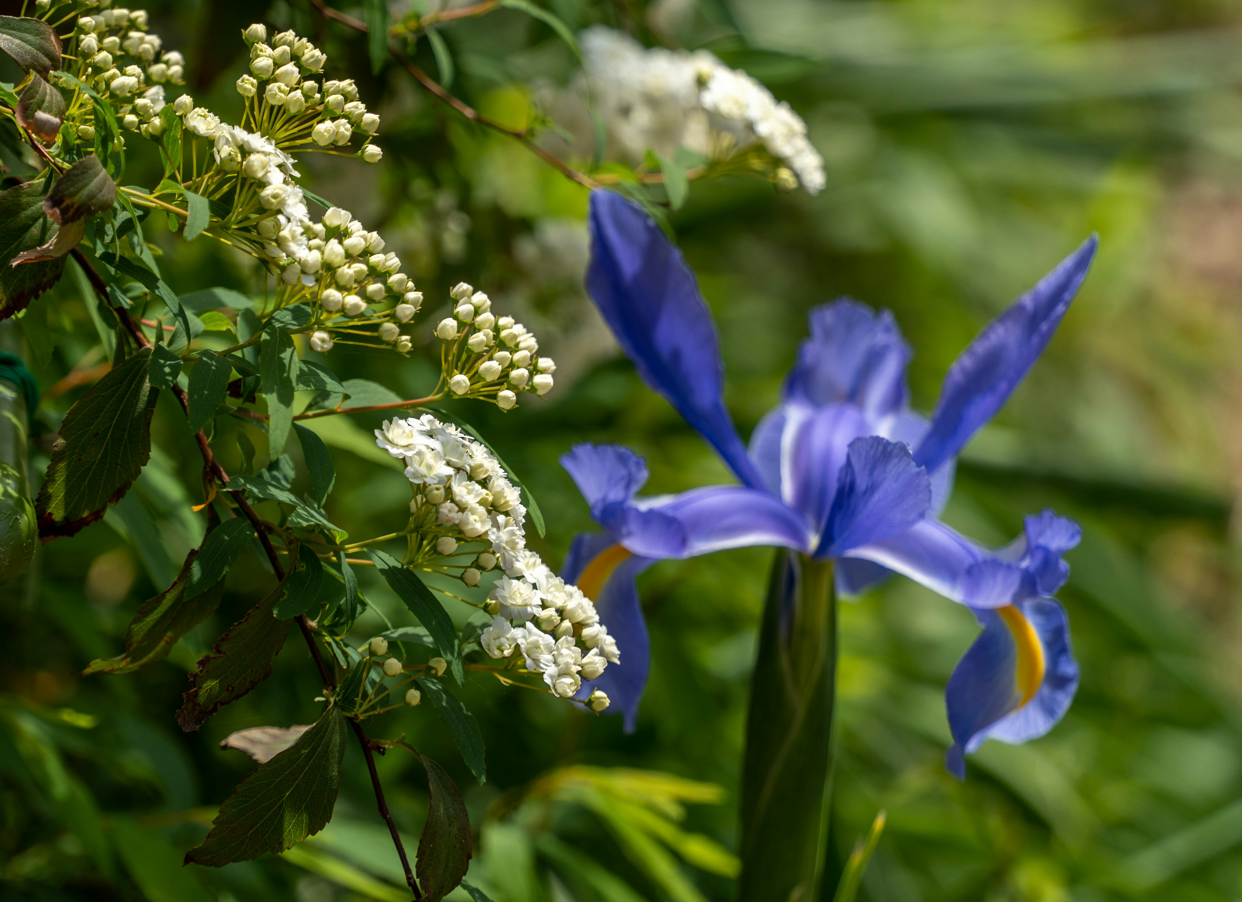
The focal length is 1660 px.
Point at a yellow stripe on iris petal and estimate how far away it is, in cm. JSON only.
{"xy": [1025, 653], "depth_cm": 27.8}
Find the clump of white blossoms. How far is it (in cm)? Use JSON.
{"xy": [495, 542], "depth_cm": 22.2}
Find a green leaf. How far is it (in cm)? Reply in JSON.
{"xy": [100, 449], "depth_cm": 21.5}
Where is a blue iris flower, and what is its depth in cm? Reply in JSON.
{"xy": [830, 474], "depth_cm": 30.0}
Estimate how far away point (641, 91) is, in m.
0.358
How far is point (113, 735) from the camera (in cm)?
34.3
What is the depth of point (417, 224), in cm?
37.5
